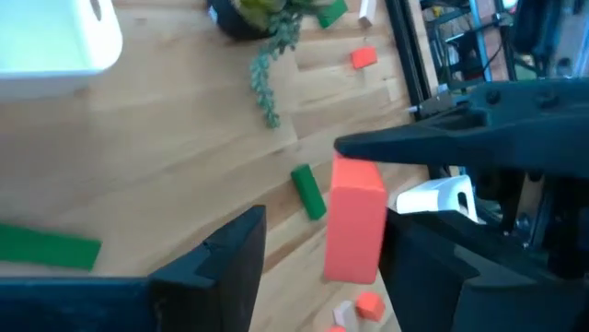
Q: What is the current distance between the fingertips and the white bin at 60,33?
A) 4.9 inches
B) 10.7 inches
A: B
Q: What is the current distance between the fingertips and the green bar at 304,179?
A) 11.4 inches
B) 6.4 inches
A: A
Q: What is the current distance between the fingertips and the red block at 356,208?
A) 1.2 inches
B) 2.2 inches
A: A
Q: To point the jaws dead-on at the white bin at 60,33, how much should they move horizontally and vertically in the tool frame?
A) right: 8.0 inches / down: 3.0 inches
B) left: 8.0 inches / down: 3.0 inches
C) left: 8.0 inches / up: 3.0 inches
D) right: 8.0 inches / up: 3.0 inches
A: C
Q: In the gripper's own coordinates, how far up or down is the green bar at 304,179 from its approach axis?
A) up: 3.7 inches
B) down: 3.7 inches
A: B
